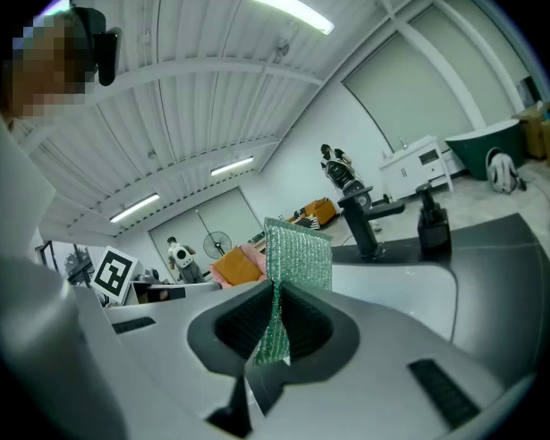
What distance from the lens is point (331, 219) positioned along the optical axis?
3315 mm

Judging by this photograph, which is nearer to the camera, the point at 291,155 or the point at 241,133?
the point at 241,133

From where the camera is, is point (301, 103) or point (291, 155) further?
point (291, 155)

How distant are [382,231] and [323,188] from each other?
79.13 inches

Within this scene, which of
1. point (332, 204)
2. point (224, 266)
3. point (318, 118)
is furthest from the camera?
point (332, 204)

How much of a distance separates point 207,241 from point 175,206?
5.226ft

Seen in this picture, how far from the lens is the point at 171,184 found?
8.991 feet

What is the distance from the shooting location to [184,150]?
2068 millimetres

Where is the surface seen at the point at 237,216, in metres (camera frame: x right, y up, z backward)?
(-1.295, 0.106, -4.553)

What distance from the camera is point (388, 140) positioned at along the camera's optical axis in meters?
1.782

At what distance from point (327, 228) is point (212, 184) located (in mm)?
3789

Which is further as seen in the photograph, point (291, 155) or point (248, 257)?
point (291, 155)

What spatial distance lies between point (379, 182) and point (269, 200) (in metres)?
3.615

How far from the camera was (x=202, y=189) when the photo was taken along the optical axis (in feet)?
13.198

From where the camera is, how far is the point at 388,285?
0.257m

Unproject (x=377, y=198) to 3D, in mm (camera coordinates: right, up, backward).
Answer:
(2121, 444, -2359)

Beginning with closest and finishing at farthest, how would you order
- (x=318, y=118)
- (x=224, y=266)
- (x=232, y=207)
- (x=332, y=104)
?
(x=224, y=266), (x=332, y=104), (x=318, y=118), (x=232, y=207)

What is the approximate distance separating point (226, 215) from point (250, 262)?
10.379 ft

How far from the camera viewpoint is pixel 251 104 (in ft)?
6.322

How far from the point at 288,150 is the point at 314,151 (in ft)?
2.840

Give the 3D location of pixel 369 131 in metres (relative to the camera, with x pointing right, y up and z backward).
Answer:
(1.759, 1.649, -1.908)

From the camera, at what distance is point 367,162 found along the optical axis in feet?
7.307

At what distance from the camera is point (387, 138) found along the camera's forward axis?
1771mm
